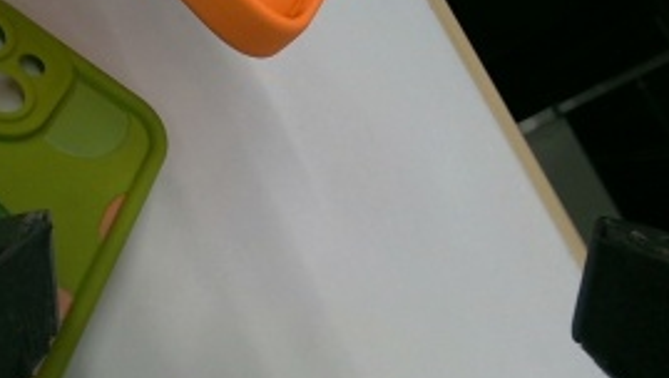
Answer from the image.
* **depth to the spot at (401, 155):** 11 inches
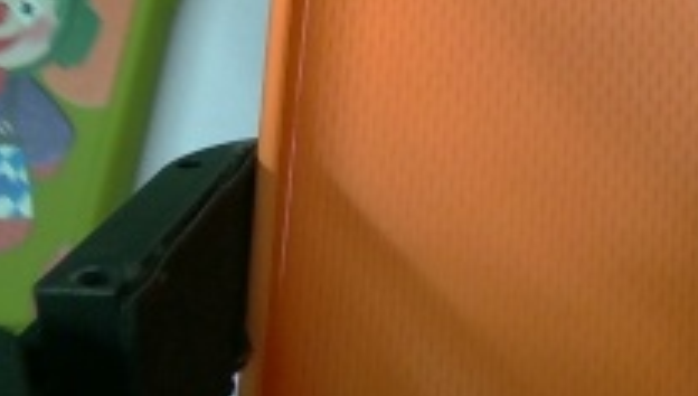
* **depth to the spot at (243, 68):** 7 inches
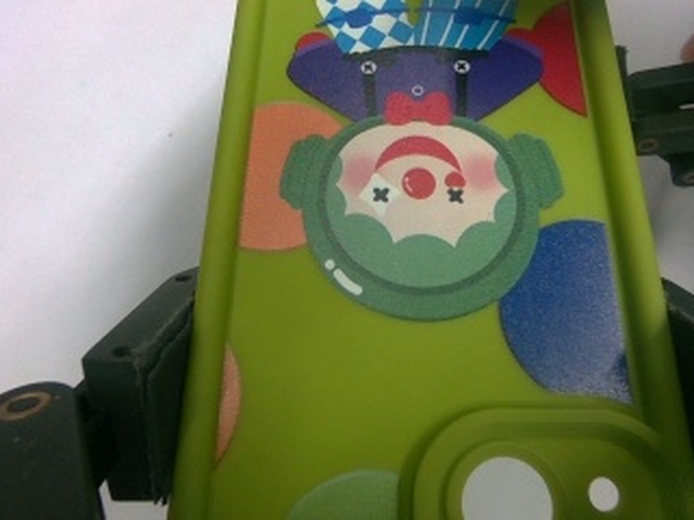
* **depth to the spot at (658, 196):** 7 inches
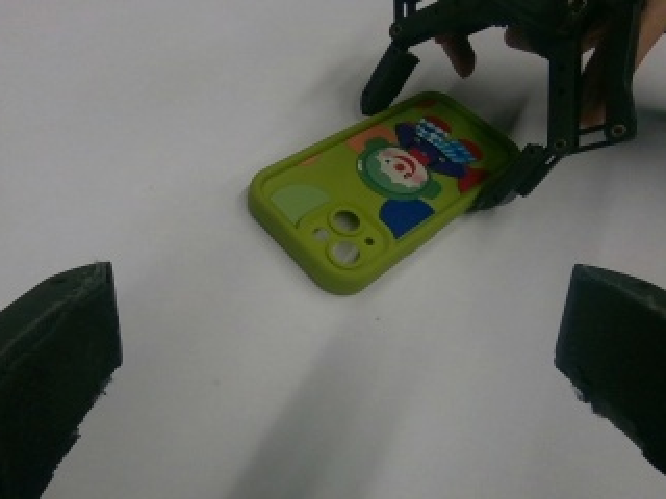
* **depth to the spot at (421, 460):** 7 inches
